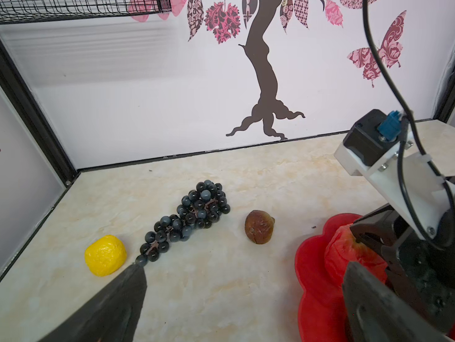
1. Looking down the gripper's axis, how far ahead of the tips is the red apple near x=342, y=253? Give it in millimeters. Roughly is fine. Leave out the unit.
115
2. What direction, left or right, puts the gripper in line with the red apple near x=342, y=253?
right
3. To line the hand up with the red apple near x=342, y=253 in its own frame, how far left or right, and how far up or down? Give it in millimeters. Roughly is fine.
right 124; down 123
